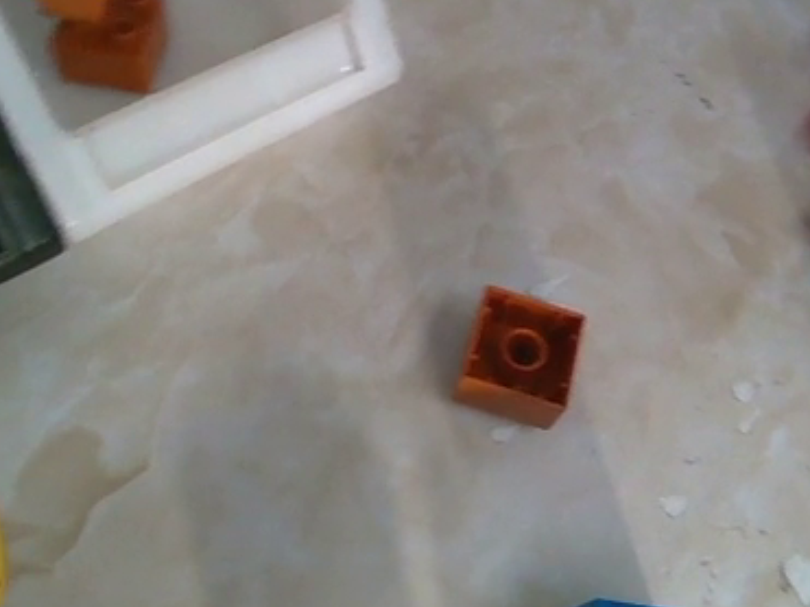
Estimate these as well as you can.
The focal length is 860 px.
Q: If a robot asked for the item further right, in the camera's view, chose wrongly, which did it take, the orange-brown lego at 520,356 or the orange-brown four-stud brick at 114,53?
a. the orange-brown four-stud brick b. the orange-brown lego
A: a
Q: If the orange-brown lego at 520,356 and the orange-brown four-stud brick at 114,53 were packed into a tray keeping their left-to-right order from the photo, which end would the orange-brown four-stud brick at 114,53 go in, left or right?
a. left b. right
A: a
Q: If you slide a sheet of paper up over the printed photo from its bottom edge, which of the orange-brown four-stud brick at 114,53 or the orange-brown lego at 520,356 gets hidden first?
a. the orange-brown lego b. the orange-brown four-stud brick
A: a
